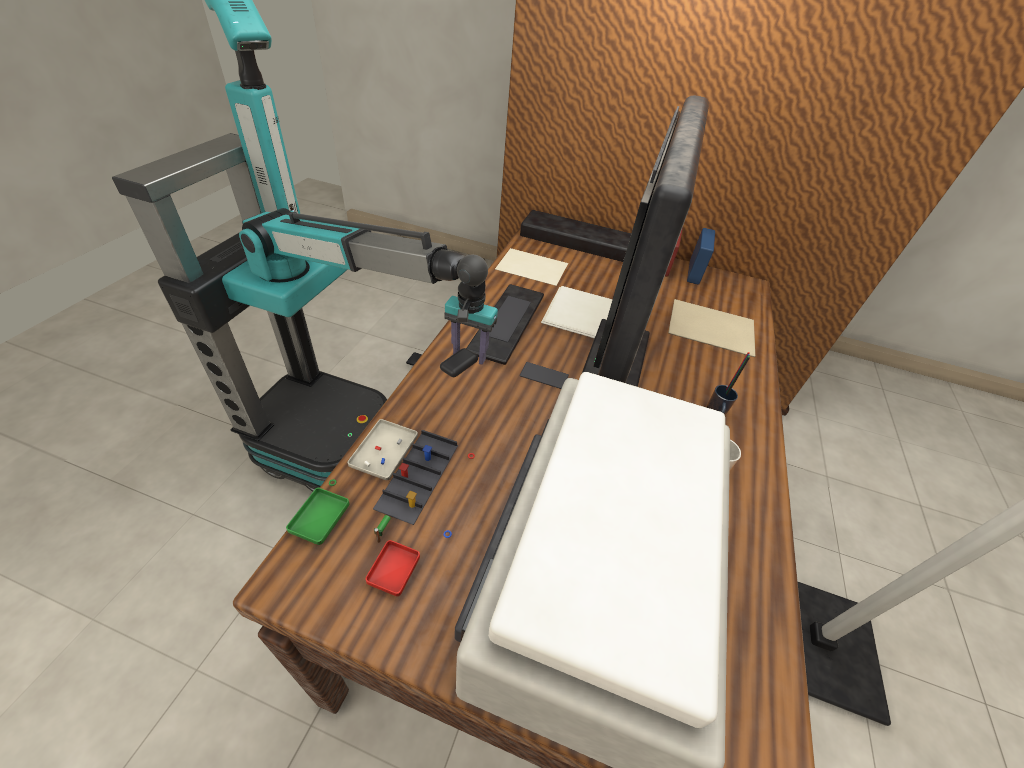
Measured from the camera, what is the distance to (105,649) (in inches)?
64.13

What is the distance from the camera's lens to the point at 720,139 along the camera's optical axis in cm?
197.1

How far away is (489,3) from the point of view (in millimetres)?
2712

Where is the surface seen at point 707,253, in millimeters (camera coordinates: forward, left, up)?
(2083, -861, 575)

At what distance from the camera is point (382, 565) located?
3.725 ft

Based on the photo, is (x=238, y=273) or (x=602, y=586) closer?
(x=602, y=586)

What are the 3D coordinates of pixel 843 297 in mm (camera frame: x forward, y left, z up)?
(2214, -1552, 405)

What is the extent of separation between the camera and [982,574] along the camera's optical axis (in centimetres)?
213.7

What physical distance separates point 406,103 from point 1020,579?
4266 mm

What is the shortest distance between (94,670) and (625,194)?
9.063 ft

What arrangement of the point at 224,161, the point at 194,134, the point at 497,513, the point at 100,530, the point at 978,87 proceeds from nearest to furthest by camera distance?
the point at 497,513 → the point at 224,161 → the point at 978,87 → the point at 100,530 → the point at 194,134

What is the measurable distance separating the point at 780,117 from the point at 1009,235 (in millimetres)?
1861

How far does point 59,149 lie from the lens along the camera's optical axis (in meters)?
2.95

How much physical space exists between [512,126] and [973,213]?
2.58m

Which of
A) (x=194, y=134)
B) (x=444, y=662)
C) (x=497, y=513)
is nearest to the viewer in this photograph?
(x=444, y=662)

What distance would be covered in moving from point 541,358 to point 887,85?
157.8 cm

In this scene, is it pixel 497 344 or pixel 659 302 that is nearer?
pixel 497 344

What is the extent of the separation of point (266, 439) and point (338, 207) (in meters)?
2.77

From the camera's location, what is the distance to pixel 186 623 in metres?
1.71

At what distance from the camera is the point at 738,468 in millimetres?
1448

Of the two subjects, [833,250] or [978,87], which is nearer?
[978,87]

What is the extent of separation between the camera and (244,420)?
1.91 meters

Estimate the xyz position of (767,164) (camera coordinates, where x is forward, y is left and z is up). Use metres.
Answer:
(1.973, -1.066, 0.916)
